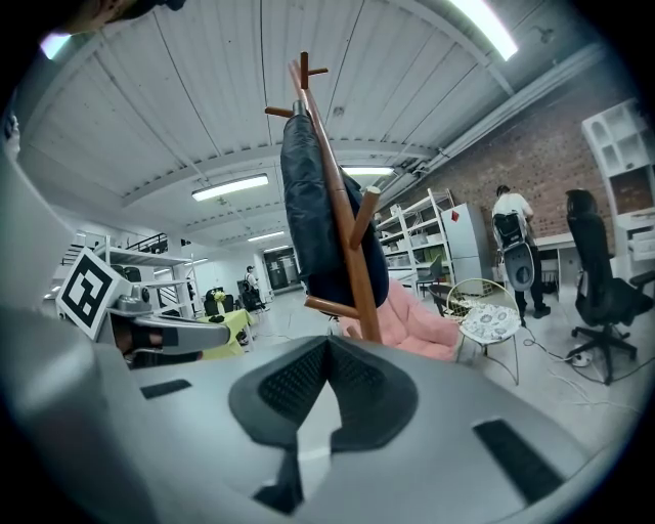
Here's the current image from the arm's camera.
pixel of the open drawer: No open drawer visible.
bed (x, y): Not visible.
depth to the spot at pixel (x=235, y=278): 371 centimetres.
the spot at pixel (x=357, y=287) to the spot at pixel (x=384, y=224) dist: 363 centimetres.
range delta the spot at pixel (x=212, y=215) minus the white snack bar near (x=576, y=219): White snack bar not found.
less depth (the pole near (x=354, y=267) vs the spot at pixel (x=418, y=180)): The pole near (x=354, y=267).
